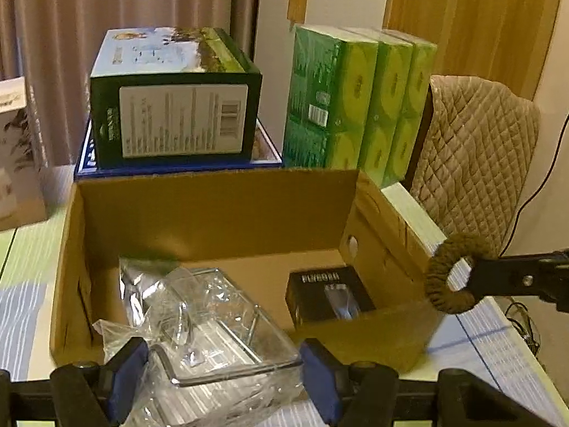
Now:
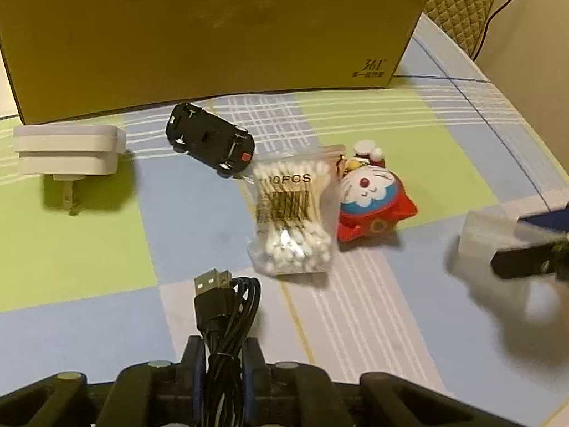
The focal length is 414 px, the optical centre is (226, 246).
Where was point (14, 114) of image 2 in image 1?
hidden
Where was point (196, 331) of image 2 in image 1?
out of view
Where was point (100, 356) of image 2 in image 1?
out of view
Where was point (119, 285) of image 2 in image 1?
out of view
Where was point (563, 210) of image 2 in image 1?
out of view
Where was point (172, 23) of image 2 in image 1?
hidden
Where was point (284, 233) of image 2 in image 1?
out of view
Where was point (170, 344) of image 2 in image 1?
out of view
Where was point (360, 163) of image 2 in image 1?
out of view
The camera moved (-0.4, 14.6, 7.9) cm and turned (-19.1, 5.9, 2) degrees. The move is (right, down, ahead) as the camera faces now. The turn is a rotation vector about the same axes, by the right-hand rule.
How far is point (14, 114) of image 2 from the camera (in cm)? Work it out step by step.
In image 1: hidden, so can't triangulate
Depth by eye: about 28.9 cm
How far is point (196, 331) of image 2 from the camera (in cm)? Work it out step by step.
In image 1: out of view, so can't triangulate
Depth by eye: about 21.7 cm
